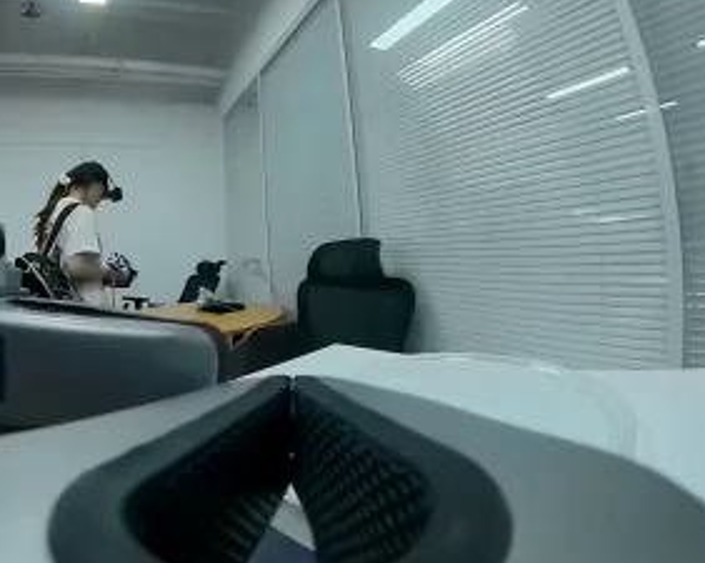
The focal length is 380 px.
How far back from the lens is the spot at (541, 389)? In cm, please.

33 cm.

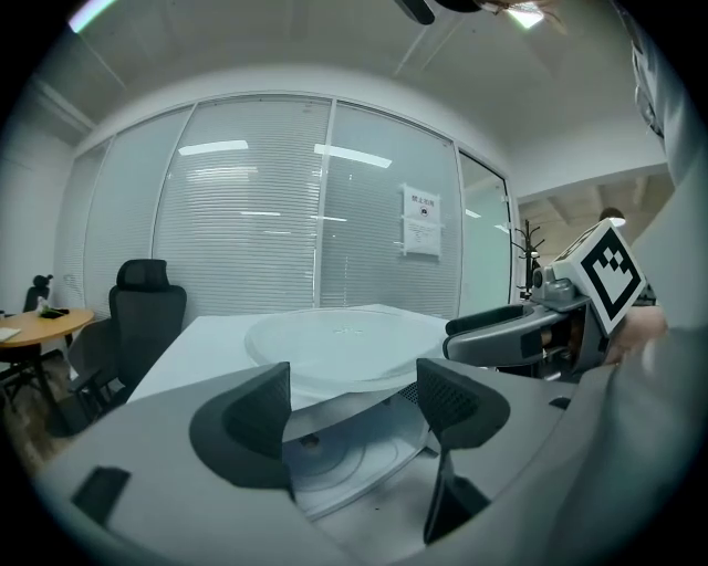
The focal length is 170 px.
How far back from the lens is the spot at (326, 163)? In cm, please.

87 cm.

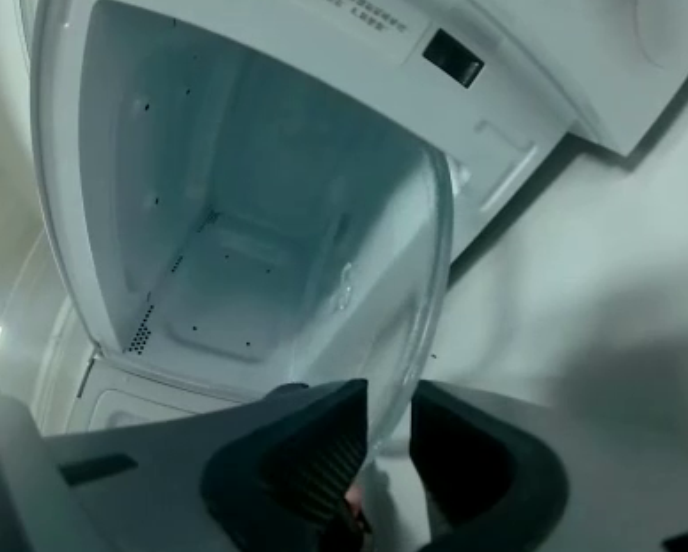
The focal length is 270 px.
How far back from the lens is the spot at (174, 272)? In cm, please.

33 cm.

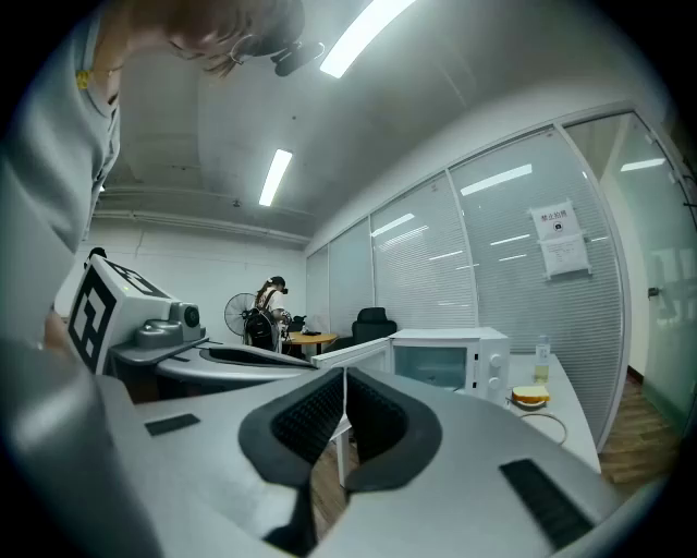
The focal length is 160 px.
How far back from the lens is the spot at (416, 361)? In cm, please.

78 cm.

